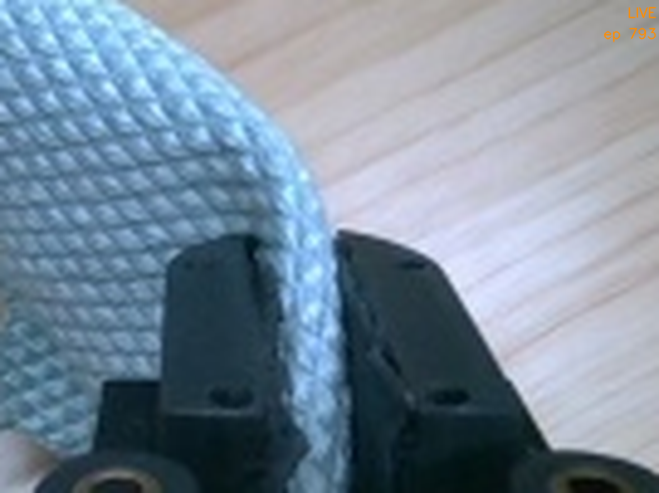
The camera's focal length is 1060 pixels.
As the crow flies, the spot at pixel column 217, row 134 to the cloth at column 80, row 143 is 1.7 cm.
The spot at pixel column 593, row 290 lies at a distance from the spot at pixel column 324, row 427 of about 8.8 cm.
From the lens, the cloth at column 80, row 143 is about 10.7 cm away.
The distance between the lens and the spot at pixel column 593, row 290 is 16.5 cm.
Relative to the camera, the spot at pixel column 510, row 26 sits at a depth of 18.5 cm.
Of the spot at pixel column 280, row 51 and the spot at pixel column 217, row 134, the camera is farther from the spot at pixel column 280, row 51.
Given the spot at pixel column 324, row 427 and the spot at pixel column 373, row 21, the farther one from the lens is the spot at pixel column 373, row 21.
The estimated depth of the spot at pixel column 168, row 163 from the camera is 10.3 cm.
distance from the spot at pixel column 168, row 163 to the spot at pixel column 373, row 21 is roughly 8.7 cm
